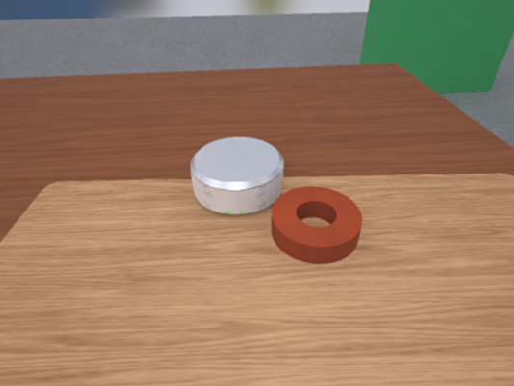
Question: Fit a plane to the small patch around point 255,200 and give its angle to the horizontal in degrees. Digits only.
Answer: 90

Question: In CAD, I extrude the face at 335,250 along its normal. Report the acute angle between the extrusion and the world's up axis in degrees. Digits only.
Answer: 90

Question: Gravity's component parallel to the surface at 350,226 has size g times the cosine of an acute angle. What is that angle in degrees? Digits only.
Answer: 90

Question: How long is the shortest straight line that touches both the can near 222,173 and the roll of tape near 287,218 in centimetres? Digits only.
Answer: 0.9

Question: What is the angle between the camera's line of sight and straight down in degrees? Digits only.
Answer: 52

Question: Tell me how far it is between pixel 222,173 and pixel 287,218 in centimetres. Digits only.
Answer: 6.8

